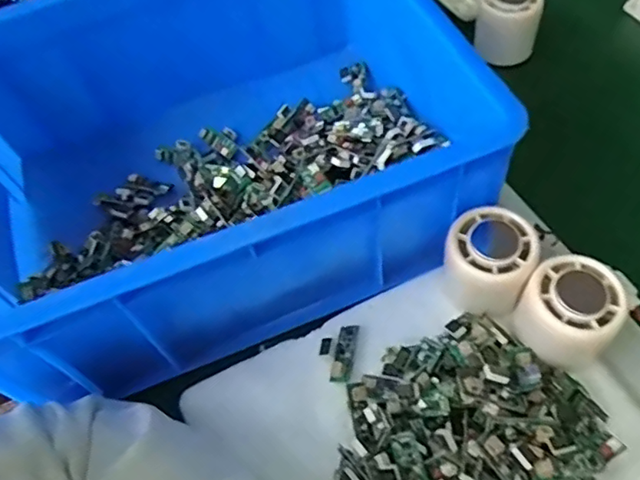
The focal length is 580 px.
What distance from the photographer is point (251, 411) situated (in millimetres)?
366

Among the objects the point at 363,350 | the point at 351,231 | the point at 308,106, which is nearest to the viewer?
the point at 351,231

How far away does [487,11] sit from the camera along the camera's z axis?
0.507 metres

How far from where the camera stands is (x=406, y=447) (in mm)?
307

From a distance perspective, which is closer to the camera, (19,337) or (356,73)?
(19,337)

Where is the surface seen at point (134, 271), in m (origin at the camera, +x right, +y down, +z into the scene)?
(-0.091, 0.015, 0.292)

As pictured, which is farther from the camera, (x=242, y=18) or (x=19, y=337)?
(x=242, y=18)

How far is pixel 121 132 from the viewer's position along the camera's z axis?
538 mm

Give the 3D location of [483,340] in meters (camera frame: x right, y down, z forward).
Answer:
(0.100, 0.062, 0.351)

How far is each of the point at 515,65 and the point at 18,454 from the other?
0.493 metres

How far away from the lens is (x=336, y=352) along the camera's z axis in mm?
375

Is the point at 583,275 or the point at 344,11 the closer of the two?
the point at 583,275

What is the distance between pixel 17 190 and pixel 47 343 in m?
0.202

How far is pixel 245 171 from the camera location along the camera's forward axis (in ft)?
1.429

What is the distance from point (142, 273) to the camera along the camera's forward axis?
29.2 centimetres

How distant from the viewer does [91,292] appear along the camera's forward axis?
0.290 metres

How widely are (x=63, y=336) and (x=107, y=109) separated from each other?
264mm

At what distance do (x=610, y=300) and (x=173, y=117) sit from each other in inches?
16.08

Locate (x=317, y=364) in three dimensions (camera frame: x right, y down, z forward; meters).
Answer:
(-0.001, 0.080, 0.373)

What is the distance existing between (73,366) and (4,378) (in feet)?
0.113

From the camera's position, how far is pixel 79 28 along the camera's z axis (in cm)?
42.9

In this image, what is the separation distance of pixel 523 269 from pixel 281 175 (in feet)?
0.605

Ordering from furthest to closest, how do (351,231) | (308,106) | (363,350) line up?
(308,106) → (363,350) → (351,231)
